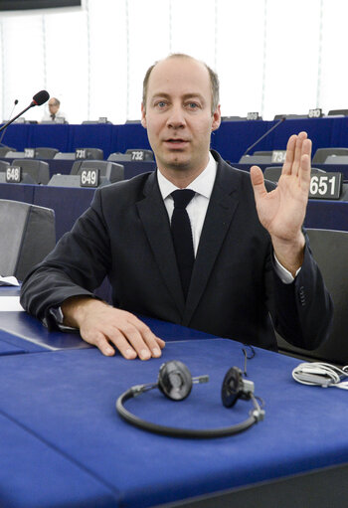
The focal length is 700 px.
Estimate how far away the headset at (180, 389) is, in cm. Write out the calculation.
Endpoints: (118, 398), (265, 413)
True size ~ 18.0 cm
Apparent size = sqrt((265 - 118)**2 + (413 - 398)**2) = 148 px
Depth = focal length * true size / apparent size = 700 * 18.0 / 148 = 85.1 cm
